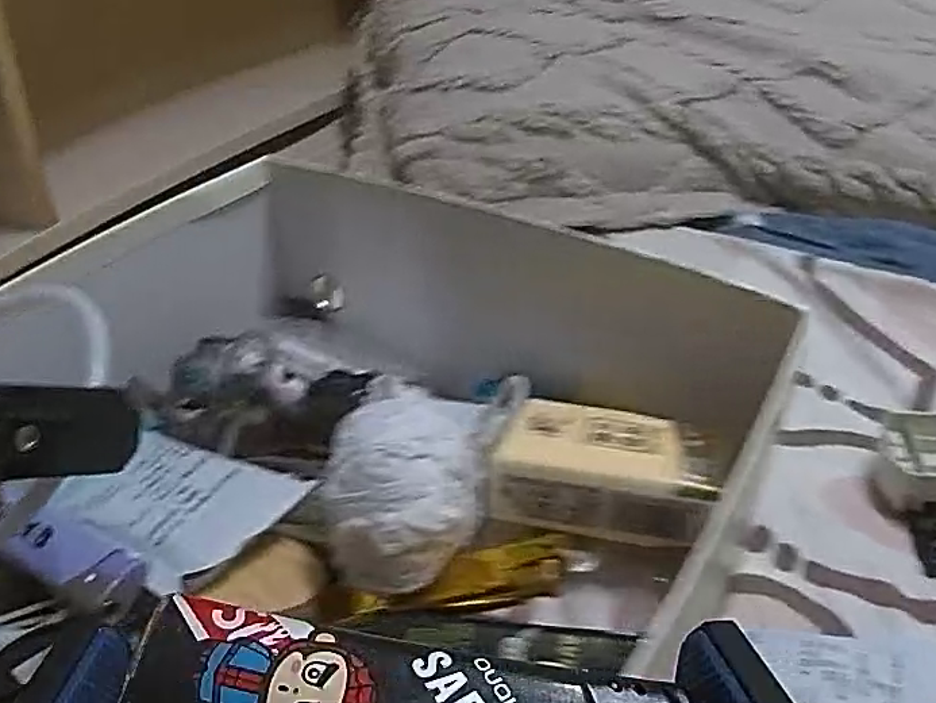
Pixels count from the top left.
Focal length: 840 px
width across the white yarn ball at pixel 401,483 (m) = 0.05
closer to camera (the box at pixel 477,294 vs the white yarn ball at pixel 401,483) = white yarn ball
